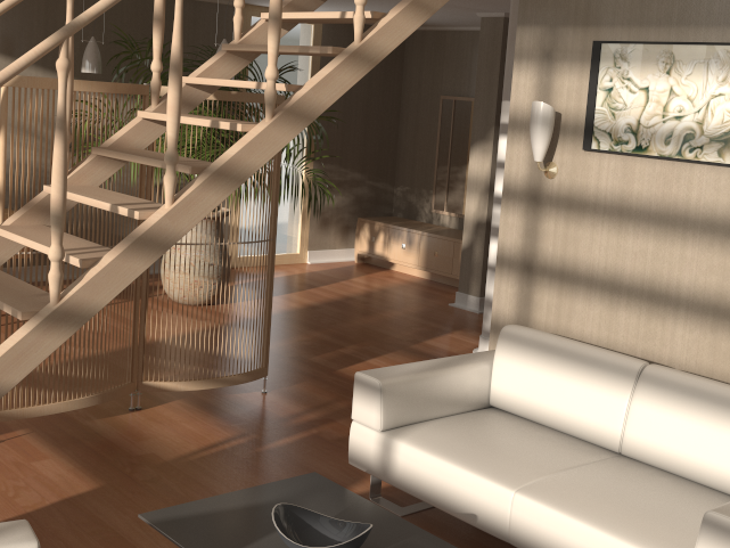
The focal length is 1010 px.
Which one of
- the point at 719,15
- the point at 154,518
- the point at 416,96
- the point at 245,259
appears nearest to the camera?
the point at 154,518

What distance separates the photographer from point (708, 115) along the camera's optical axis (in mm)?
3986

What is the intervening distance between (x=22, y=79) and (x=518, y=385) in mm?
2502

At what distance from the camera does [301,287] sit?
872cm

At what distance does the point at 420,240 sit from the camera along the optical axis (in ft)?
30.9

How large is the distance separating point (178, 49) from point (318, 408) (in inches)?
94.1

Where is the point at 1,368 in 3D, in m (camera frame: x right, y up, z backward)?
(-1.21, -0.31, -3.47)

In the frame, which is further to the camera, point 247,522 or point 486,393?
point 486,393

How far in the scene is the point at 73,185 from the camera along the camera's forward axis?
177 inches

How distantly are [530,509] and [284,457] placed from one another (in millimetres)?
1606

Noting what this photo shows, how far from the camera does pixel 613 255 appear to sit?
4.41 metres

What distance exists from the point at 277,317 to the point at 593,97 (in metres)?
3.71

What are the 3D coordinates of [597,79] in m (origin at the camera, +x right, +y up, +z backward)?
(1.03, 0.86, -4.39)

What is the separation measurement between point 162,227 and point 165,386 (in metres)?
1.69

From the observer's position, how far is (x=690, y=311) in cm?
413

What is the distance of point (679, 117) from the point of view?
4.09m

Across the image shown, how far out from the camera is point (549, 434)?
4.01 m

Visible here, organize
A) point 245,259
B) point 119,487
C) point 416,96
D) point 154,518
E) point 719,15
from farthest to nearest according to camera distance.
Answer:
point 416,96 → point 245,259 → point 119,487 → point 719,15 → point 154,518

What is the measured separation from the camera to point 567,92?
14.9 feet

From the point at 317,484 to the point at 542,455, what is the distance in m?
0.84

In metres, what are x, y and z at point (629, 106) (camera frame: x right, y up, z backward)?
(1.14, 0.72, -4.28)

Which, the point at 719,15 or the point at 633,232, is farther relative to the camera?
the point at 633,232
